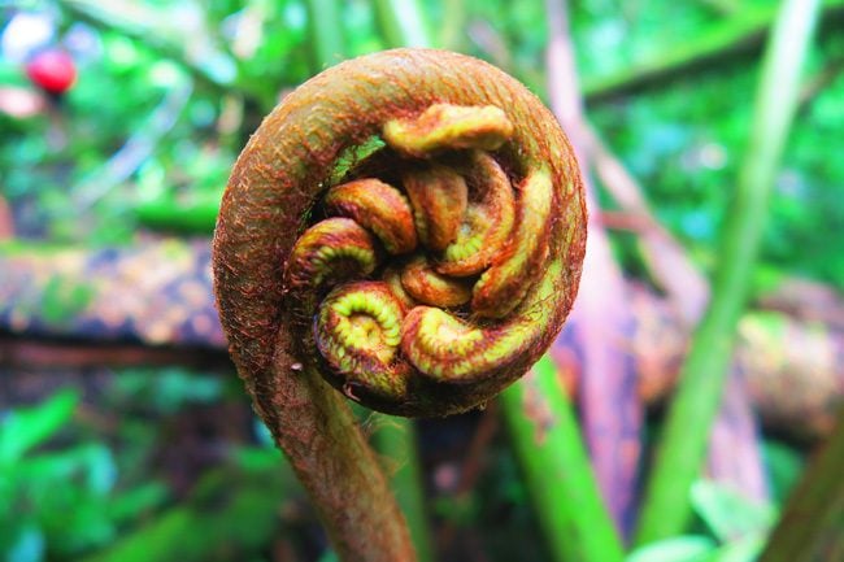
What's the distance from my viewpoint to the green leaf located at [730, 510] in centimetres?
Close to 31.4 cm.
